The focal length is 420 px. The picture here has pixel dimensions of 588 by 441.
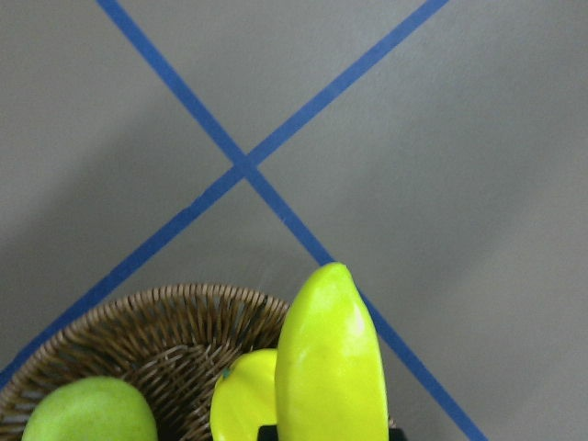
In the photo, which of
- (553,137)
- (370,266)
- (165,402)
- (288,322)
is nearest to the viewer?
(288,322)

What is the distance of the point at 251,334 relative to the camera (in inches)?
10.07

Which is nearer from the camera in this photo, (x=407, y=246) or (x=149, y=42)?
(x=149, y=42)

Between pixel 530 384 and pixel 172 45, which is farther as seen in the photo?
pixel 530 384

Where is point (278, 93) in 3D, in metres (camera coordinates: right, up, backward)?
(-0.010, 0.084, -0.283)

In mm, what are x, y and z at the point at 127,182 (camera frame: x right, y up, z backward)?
(-106, 23, -268)

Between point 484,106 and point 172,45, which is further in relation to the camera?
point 484,106

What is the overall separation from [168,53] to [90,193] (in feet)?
0.334

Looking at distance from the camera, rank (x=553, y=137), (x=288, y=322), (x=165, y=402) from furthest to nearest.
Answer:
(x=553, y=137) → (x=165, y=402) → (x=288, y=322)

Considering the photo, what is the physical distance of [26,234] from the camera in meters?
0.260

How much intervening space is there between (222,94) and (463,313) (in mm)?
226

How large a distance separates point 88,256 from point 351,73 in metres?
0.210

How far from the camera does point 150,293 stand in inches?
9.26

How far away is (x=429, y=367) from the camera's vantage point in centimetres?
29.9

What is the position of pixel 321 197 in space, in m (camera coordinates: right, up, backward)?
(0.018, 0.015, -0.287)

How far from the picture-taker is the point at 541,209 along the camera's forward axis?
31.2cm

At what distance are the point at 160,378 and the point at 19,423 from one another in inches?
2.95

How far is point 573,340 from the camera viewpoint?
12.47 inches

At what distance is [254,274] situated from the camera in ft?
0.920

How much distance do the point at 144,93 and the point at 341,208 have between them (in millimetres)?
148

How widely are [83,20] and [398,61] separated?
207mm

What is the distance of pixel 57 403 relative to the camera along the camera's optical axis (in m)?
0.214

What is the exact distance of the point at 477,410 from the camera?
305mm
